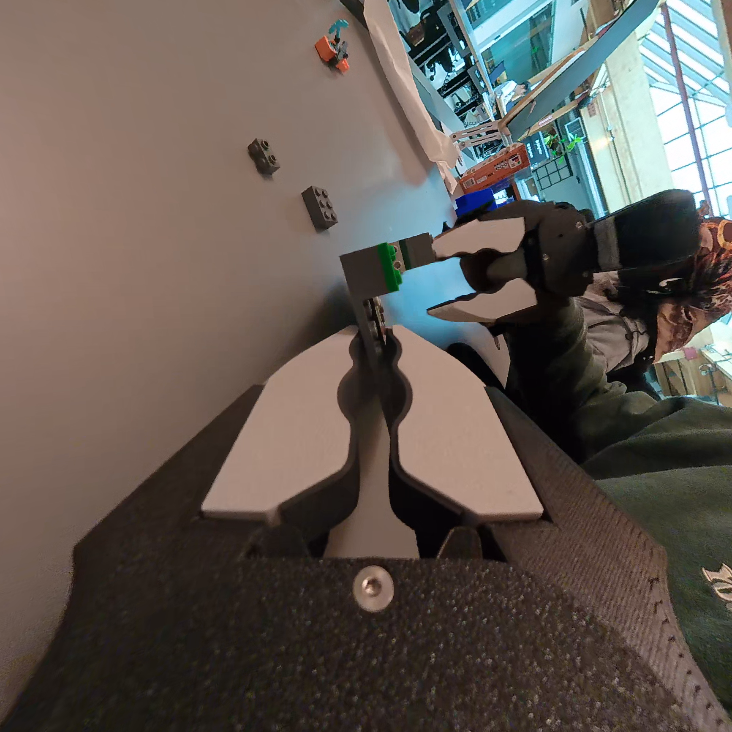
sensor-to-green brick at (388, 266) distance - 4in
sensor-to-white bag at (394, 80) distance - 18in
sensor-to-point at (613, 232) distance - 10in
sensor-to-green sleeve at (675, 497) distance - 10in
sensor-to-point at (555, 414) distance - 17in
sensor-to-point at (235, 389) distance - 6in
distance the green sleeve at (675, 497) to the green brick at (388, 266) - 12in
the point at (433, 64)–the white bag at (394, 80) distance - 193in
